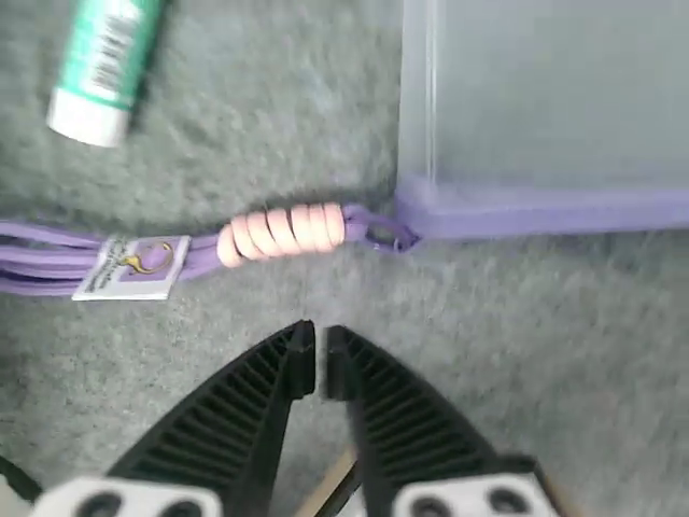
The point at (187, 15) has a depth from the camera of 0.150 m.
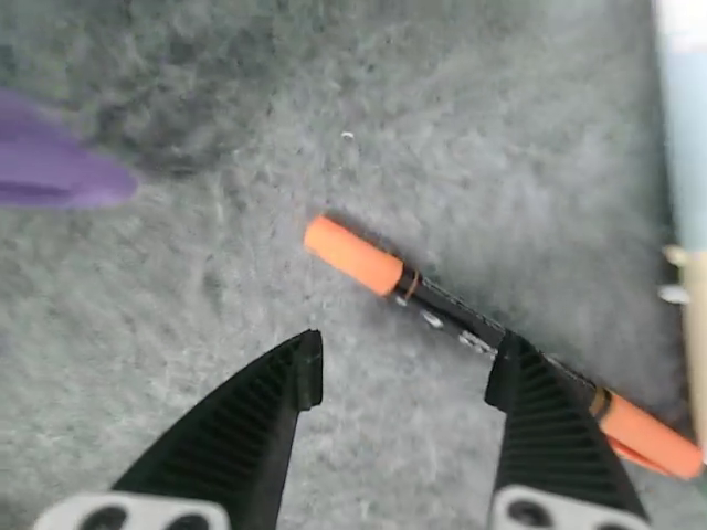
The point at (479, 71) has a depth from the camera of 0.117 m.
